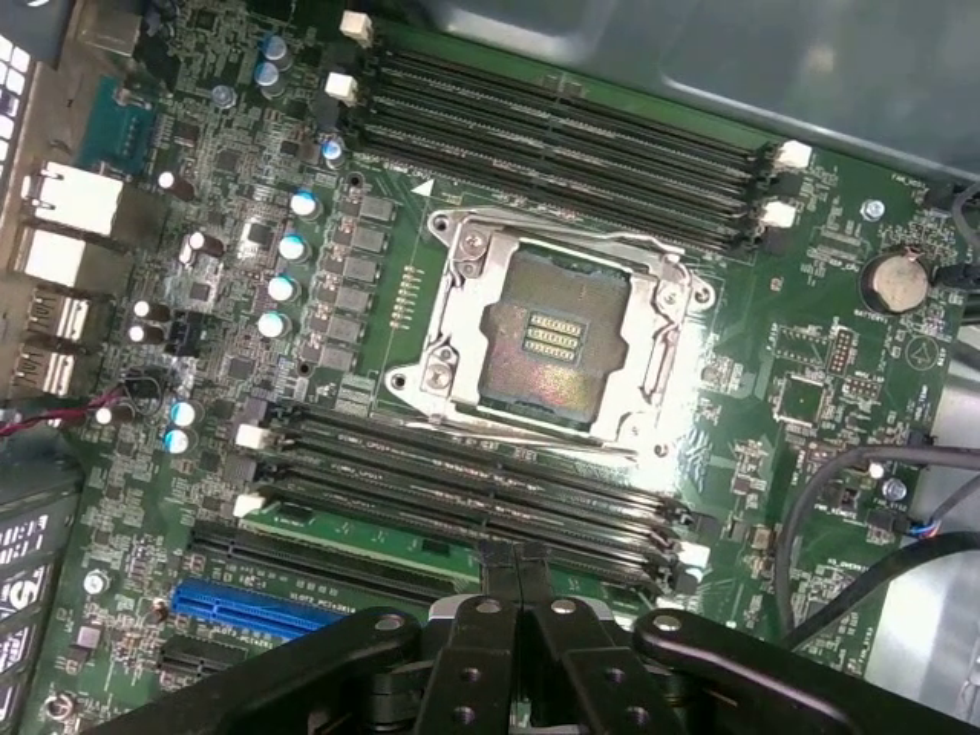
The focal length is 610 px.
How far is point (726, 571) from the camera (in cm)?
21.5
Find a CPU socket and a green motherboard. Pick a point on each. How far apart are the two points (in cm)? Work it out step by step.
CPU socket: at (556, 322), depth: about 20.8 cm
Green motherboard: at (790, 374), depth: about 21.4 cm
Difference in the image plane: about 8.7 cm
Depth difference = 21.4 - 20.8 = 0.6 cm
Distance = sqrt(difference in the image plane^2 + depth difference^2) = sqrt(8.7^2 + 0.6^2) = 8.7 cm
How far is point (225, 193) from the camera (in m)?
0.205
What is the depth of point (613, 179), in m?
0.208
